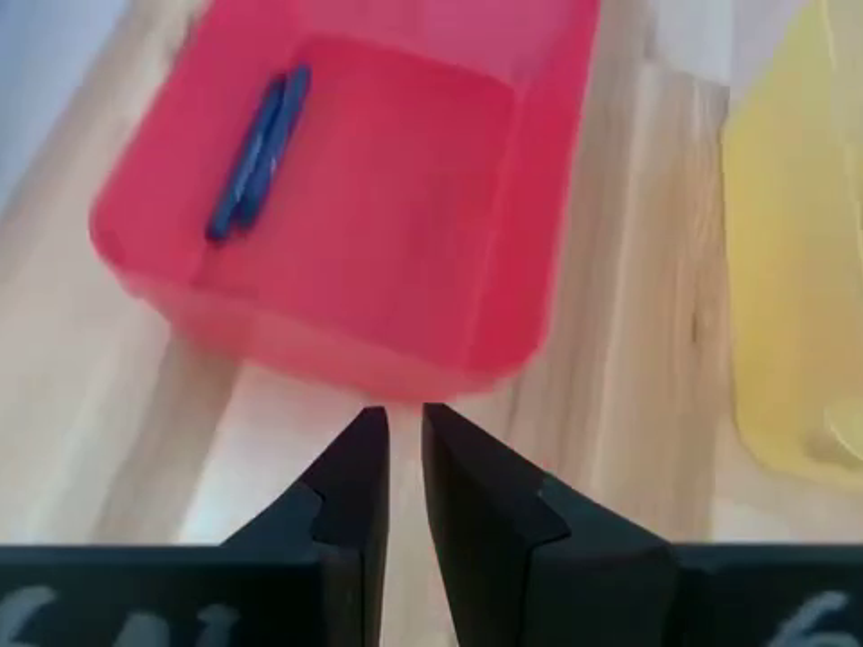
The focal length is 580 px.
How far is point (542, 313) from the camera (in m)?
0.15
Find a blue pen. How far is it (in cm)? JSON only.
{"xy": [220, 225], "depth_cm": 22.6}
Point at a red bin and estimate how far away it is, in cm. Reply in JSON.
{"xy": [380, 290], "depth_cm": 22.9}
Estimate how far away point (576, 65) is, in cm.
20.2
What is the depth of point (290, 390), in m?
0.21
